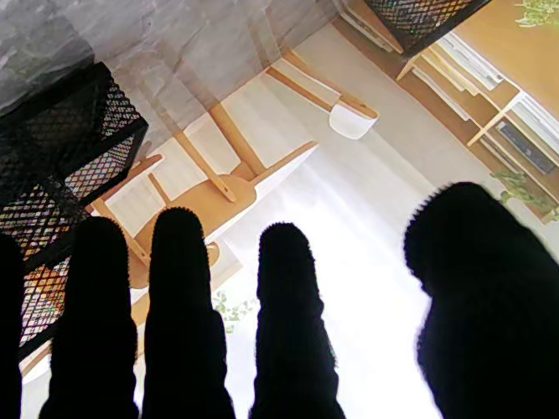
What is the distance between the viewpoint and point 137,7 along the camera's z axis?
0.201m

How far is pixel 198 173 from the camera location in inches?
20.45

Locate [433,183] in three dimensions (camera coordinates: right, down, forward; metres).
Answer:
(0.168, -0.029, 0.553)

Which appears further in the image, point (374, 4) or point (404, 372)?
point (404, 372)

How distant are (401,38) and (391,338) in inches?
12.32

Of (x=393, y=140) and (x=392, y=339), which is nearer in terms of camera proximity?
(x=392, y=339)

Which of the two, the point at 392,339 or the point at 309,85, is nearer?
the point at 392,339

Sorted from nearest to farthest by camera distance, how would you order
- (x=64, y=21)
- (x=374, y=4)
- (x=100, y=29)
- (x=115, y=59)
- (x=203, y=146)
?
1. (x=64, y=21)
2. (x=100, y=29)
3. (x=115, y=59)
4. (x=374, y=4)
5. (x=203, y=146)

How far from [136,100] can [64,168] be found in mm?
107

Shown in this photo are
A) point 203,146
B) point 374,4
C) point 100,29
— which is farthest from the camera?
point 203,146

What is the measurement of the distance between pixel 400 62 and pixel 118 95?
0.453 m

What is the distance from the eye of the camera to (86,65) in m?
0.214

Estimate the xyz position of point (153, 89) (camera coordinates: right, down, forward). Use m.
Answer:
(-0.093, -0.089, 0.324)

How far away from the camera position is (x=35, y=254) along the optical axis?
22.0 centimetres

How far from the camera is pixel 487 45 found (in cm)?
62.4

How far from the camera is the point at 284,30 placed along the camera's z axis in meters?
0.460

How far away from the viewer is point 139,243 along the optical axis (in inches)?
19.39

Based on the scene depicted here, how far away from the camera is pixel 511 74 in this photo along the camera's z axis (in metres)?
0.615

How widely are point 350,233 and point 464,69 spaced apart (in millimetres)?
261

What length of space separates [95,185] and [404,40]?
21.5cm

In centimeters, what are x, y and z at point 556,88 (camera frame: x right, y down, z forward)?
(33.1, -14.8, 62.0)

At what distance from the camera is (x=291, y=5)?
39.4 centimetres

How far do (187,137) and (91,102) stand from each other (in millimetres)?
310
